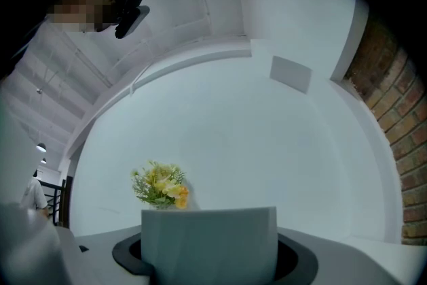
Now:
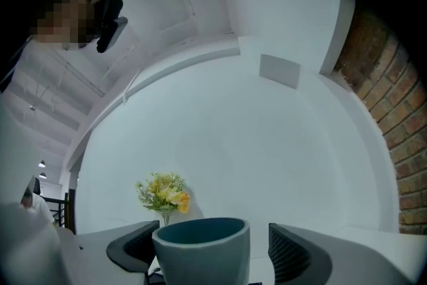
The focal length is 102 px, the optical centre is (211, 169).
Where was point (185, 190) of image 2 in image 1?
[185, 184]
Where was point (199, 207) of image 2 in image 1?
[197, 204]
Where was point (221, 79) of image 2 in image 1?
[231, 78]
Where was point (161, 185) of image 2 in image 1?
[159, 175]
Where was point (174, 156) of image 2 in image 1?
[176, 148]
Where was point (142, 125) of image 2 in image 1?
[146, 116]
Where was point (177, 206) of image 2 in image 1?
[174, 200]
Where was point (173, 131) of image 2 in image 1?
[177, 124]
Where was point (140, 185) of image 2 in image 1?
[136, 173]
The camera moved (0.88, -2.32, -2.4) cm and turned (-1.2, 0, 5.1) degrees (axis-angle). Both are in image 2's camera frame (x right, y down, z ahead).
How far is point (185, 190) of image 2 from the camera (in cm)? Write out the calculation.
Match in image 1: (185, 184)
Lens distortion: small
Without the rotation = (185, 184) rotated by (1.2, 0, -5.1) degrees = (186, 184)
Disparity in y = 184 - 190 = -6 px, too small to triangulate
Depth by eye: about 37.3 cm
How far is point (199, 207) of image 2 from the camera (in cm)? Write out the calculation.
Match in image 1: (197, 204)
Lens distortion: small
Without the rotation = (197, 204) rotated by (1.2, 0, -5.1) degrees = (200, 203)
Disparity in y = 203 - 207 = -4 px, too small to triangulate
Depth by eye: about 34.7 cm
